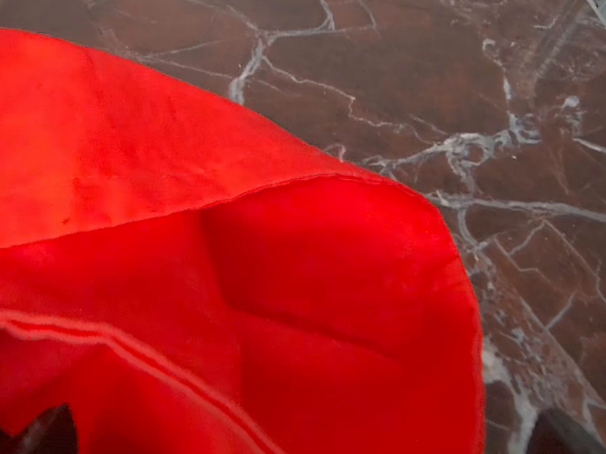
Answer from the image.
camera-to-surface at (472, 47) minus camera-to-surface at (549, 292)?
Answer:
roughly 8.5 centimeters
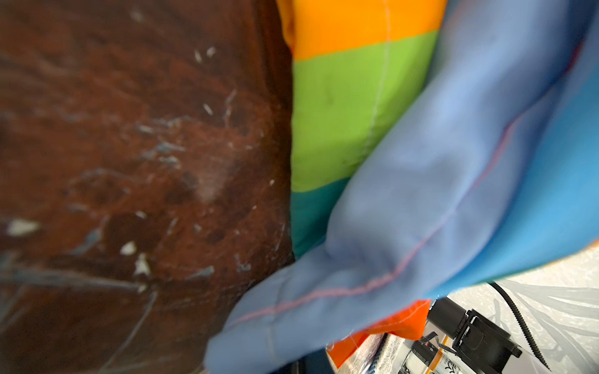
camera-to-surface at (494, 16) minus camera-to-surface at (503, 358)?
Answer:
roughly -30.6 centimeters
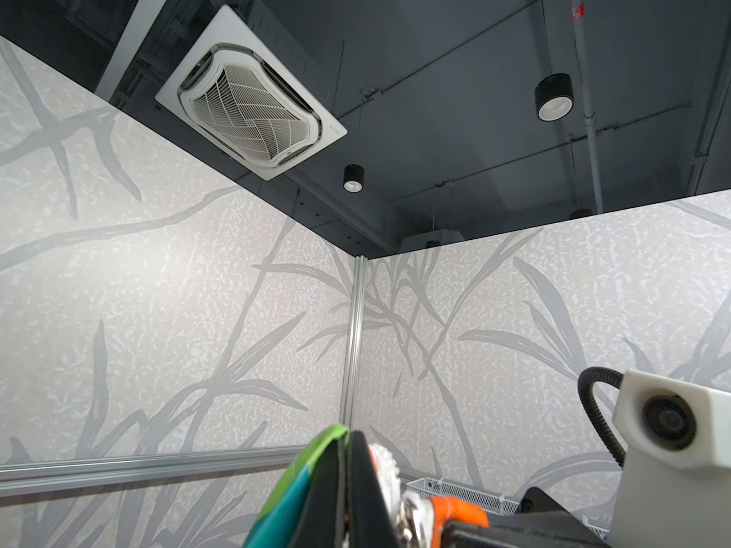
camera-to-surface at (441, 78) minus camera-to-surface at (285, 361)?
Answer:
roughly 189.3 centimeters
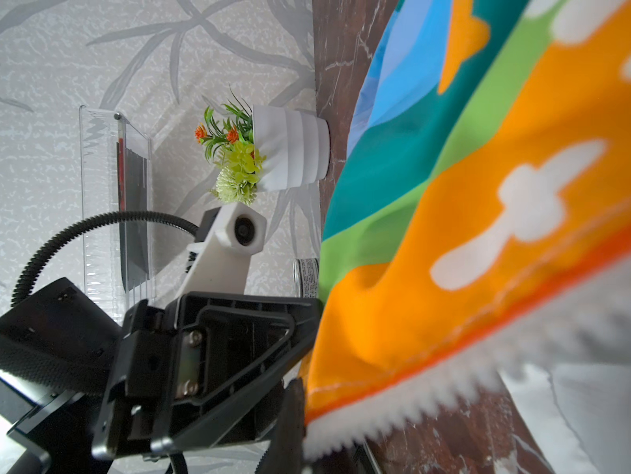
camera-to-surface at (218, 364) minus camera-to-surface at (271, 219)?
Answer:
roughly -43.5 centimeters
